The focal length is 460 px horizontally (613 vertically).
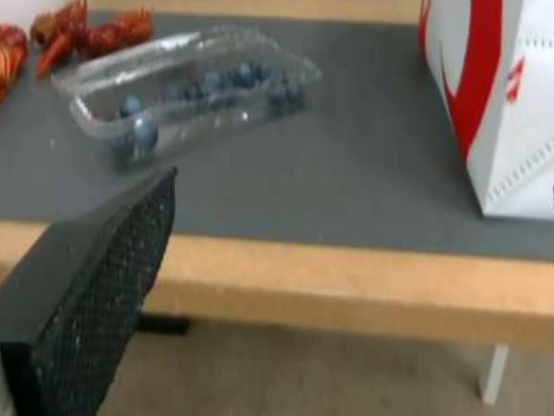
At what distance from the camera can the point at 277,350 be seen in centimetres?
122.1

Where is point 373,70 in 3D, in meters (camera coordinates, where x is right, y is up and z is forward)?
(0.111, 0.118, 0.501)

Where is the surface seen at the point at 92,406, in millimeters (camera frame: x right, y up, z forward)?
(-33, -27, 89)

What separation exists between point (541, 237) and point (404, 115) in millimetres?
165

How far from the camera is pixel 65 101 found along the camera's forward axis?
466 mm

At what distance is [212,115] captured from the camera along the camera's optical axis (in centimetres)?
40.2

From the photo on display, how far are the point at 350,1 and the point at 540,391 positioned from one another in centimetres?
91.7

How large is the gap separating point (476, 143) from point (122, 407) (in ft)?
3.398

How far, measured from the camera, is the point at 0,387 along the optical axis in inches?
2.89

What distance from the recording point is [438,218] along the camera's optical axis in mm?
309

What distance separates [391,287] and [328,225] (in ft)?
0.197

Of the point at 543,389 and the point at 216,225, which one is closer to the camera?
the point at 216,225

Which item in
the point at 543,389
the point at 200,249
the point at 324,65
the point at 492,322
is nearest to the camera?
the point at 492,322

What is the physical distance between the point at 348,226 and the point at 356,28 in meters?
0.363

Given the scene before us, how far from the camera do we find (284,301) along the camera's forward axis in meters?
0.275

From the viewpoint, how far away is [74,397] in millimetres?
83

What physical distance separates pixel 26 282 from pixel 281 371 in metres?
1.134

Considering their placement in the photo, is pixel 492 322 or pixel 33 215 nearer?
pixel 492 322

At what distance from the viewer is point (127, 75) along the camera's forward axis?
0.460 metres

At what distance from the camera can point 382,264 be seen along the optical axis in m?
0.283

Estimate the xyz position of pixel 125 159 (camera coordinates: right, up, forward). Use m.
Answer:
(-0.120, 0.030, 0.377)

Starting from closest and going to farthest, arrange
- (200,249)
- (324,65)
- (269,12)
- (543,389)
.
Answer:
(200,249)
(324,65)
(269,12)
(543,389)

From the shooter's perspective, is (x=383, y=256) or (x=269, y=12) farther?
(x=269, y=12)
